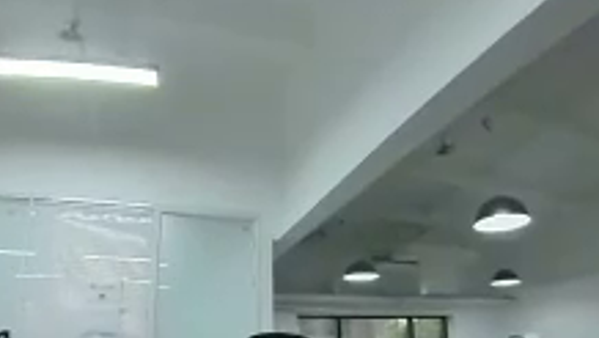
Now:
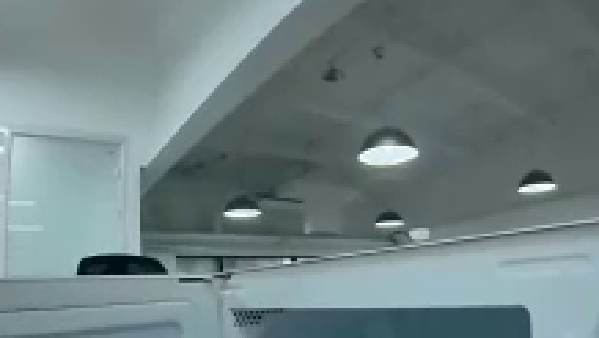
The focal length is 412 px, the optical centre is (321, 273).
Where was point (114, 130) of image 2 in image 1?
[248, 208]
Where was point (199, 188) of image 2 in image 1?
[320, 252]
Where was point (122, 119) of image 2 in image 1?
[255, 198]
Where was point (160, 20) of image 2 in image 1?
[285, 107]
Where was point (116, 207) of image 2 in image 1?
[251, 274]
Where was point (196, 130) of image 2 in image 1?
[324, 209]
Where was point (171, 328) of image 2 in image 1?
out of view
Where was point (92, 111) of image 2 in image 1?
[228, 191]
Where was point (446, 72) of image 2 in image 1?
[554, 135]
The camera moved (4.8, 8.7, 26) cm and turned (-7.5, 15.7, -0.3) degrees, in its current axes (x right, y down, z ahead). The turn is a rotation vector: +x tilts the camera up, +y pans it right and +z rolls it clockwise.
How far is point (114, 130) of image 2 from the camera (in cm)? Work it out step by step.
Same point in image 1: (248, 208)
Lens distortion: too large to triangulate
Estimated depth ≈ 313.5 cm
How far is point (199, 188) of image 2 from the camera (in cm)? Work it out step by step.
Same point in image 1: (320, 252)
Lens distortion: small
Without the rotation = (320, 252) rotated by (7.5, -15.7, 0.3) degrees = (203, 195)
Shift in y = 195 - 188 = 7 px, too small to triangulate
Estimated depth ≈ 537.6 cm
